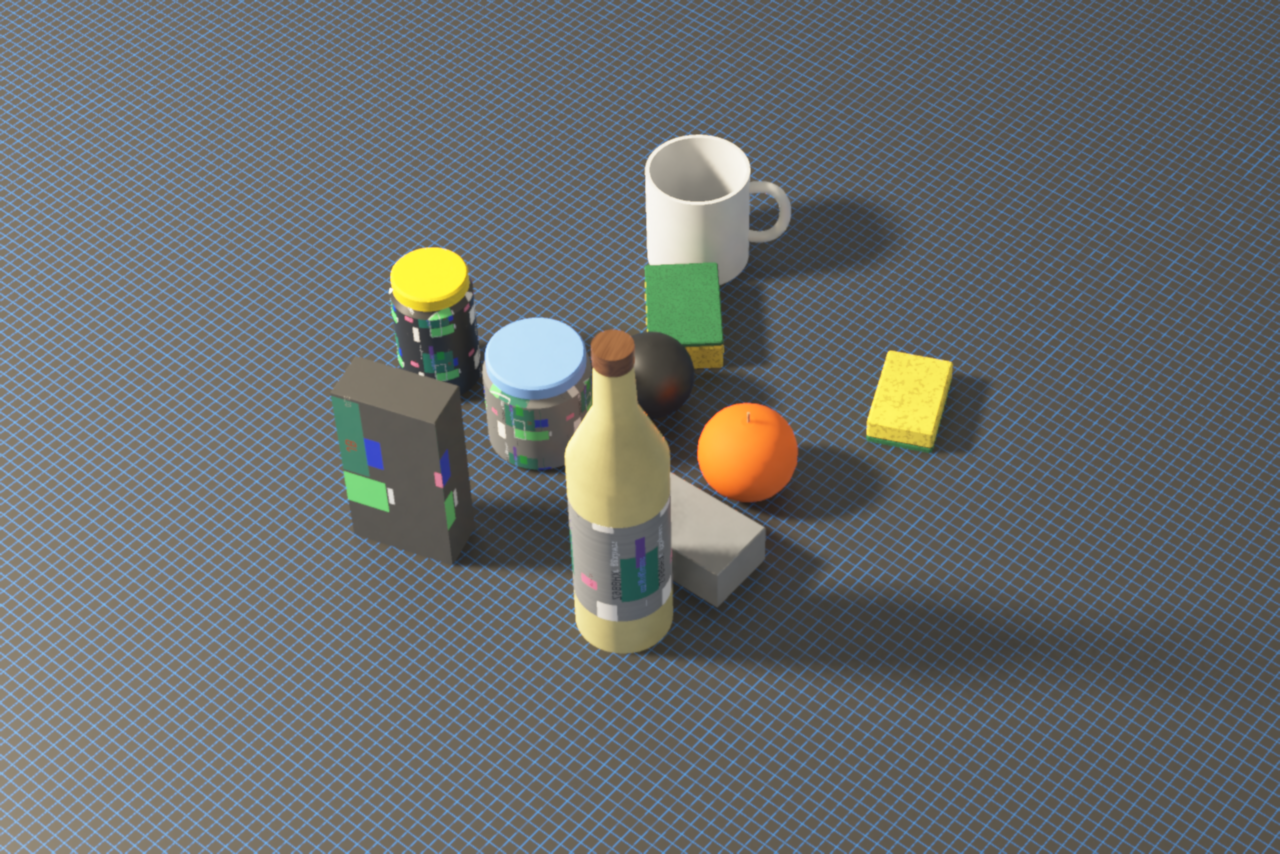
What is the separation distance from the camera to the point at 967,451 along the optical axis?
200.7cm

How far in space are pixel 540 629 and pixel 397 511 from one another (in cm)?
14.7

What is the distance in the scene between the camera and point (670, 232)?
210.5 cm

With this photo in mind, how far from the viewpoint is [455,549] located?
193.2 cm

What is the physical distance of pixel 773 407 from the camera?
2.045 m

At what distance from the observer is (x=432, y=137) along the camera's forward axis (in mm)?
2290

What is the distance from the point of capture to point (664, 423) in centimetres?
203.6

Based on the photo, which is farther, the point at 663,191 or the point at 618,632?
the point at 663,191

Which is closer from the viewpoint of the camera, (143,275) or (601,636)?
(601,636)

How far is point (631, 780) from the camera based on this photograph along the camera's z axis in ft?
5.888

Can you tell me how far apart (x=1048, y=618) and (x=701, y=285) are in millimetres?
434

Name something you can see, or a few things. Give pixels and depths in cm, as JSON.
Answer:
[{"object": "sponge", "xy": [909, 402], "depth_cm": 201.1}, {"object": "bottle", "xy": [619, 510], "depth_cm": 174.9}]

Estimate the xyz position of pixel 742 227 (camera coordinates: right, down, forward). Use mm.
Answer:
(89, -174, 2120)

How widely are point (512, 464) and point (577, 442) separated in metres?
0.273

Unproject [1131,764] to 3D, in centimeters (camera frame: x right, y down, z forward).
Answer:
(36.3, 24.9, 179.4)

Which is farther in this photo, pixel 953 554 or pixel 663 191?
pixel 663 191

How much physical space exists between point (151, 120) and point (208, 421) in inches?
15.95

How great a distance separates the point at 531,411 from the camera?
1.945 metres
